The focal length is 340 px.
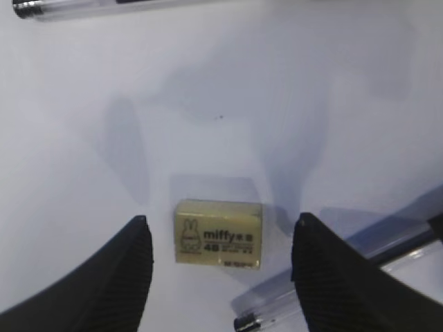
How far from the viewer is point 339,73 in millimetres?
113

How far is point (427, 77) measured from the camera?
0.109 m

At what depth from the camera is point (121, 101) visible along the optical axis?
0.129m

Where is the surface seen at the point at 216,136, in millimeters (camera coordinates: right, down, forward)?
(-2, -6, 126)

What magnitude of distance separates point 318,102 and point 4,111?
0.123 meters

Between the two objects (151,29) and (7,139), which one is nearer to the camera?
(151,29)

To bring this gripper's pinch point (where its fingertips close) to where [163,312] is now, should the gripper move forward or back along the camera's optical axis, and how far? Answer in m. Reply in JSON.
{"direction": "forward", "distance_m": 0.029}

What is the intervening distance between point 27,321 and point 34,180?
3.76 inches

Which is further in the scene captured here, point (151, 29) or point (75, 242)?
point (75, 242)

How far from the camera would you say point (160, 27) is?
11.9cm

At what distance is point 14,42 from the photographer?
0.130 metres

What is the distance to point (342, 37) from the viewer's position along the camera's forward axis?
11.0 cm

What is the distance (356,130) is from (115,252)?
3.37 inches

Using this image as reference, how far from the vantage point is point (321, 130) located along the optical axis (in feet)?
0.389

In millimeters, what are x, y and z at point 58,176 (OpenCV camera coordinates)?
(-68, 10, 142)

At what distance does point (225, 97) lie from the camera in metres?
0.121

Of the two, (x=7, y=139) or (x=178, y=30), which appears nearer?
(x=178, y=30)

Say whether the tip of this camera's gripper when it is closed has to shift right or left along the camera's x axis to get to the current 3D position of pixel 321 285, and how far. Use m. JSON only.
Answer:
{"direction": "right", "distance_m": 0.027}

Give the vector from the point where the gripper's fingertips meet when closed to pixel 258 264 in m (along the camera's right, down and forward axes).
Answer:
(0.014, 0.015, 0.002)

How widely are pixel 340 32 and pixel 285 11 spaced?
0.063ft

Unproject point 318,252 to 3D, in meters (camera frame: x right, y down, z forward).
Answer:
(0.026, 0.027, 0.092)

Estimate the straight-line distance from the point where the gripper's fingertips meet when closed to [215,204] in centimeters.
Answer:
1.0

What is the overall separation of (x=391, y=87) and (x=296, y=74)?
0.100 ft

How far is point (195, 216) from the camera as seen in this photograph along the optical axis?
0.405 feet

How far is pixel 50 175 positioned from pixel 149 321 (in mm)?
77
